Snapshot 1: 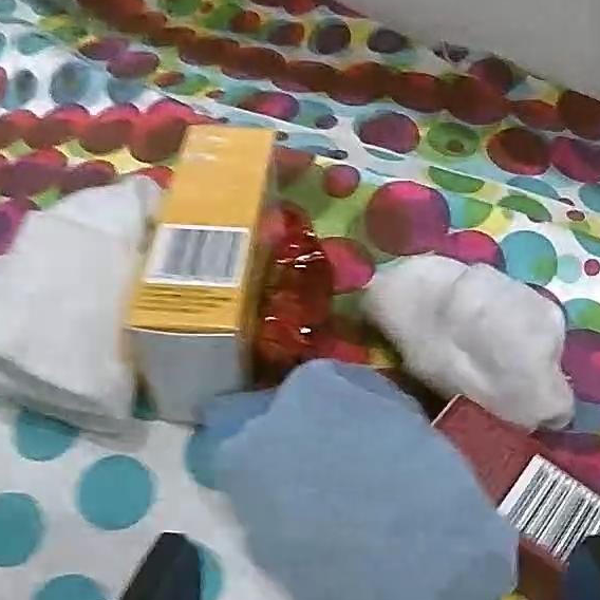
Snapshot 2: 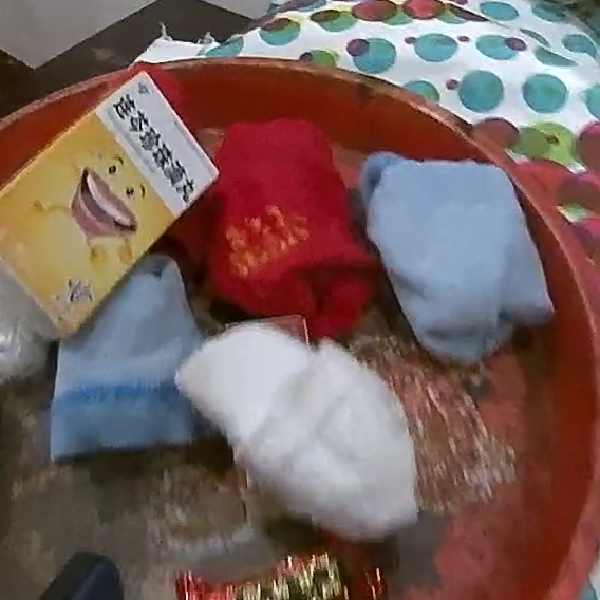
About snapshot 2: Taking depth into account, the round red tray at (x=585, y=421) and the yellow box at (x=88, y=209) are 0.177m apart.
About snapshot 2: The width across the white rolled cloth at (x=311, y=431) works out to 0.044m.
